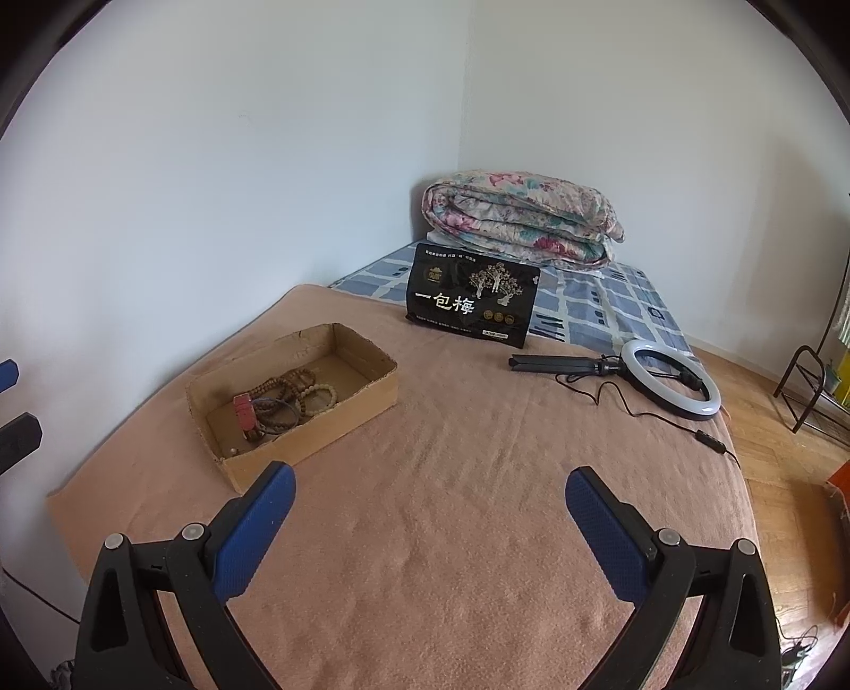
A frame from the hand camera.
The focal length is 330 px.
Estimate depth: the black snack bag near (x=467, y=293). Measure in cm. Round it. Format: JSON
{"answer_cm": 59}
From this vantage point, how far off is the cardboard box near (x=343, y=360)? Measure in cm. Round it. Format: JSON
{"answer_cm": 52}
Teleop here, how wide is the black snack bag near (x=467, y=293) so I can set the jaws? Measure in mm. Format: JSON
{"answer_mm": 152}
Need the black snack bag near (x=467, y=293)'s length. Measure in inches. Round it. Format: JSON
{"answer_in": 9}
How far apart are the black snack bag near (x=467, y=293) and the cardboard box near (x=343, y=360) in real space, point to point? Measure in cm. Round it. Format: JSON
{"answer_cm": 25}
